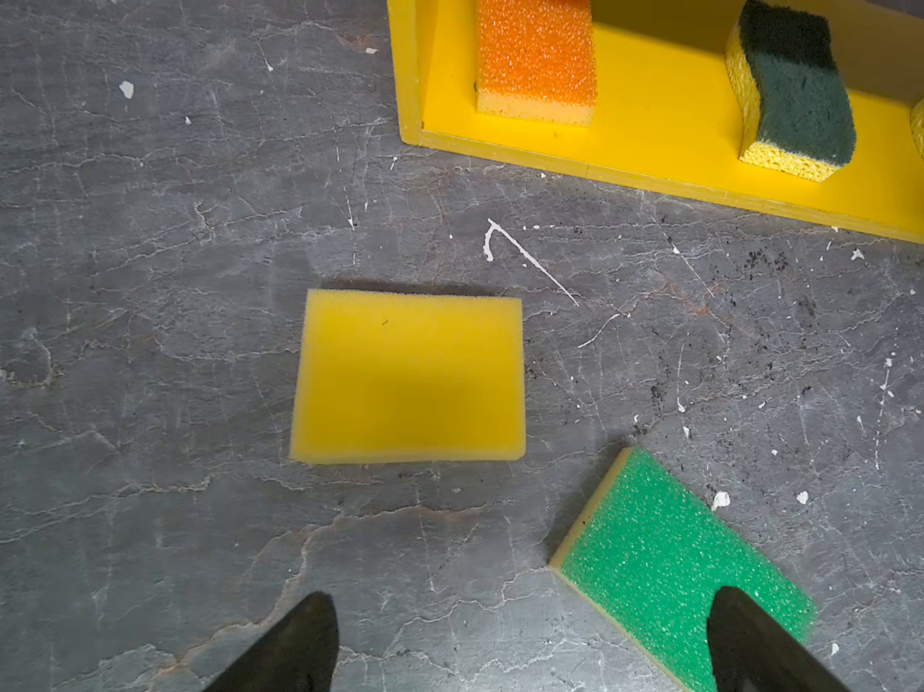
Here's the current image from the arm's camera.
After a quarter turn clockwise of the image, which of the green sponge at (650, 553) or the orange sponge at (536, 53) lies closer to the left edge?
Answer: the green sponge
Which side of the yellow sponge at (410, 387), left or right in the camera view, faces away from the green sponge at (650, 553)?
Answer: left
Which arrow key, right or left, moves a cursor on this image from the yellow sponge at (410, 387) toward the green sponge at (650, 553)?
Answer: right
